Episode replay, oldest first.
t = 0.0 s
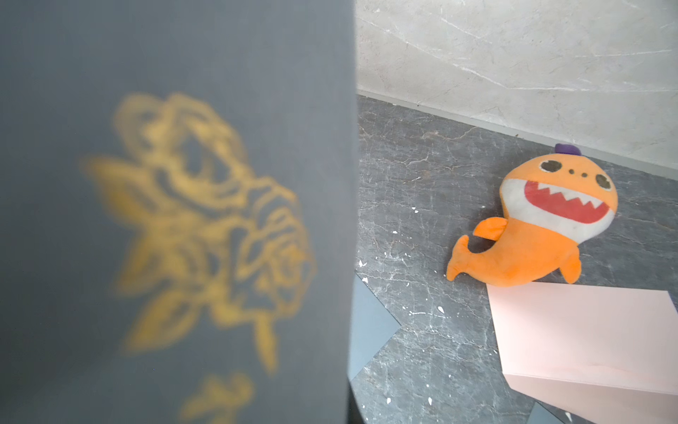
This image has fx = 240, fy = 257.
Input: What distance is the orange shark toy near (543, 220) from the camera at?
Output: about 29.6 cm
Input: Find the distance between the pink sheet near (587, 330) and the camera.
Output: about 30.4 cm
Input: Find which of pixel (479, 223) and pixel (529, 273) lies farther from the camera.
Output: pixel (479, 223)
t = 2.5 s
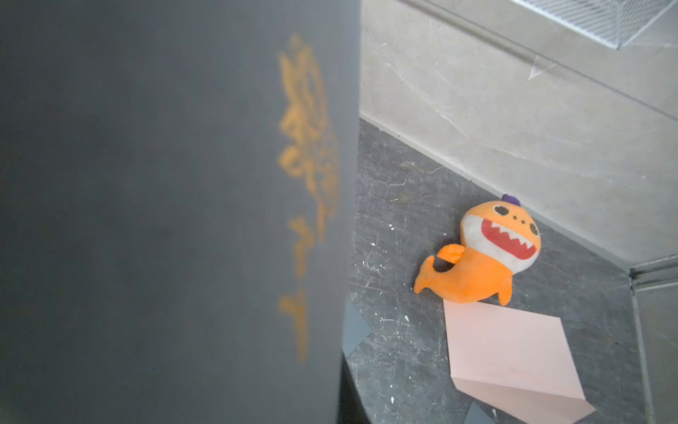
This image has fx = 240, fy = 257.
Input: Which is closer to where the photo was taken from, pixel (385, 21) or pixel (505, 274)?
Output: pixel (505, 274)
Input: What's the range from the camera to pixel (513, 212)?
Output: about 39.5 cm
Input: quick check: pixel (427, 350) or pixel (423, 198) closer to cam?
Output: pixel (427, 350)
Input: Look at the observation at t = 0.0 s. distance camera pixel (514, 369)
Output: about 29.6 cm
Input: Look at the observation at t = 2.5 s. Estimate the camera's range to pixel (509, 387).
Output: about 35.5 cm
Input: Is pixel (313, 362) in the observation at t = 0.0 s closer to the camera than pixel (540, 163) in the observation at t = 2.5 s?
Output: yes
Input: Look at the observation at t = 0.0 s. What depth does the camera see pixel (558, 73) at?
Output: about 36.7 cm
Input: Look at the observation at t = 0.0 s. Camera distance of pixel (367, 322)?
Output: about 33.8 cm
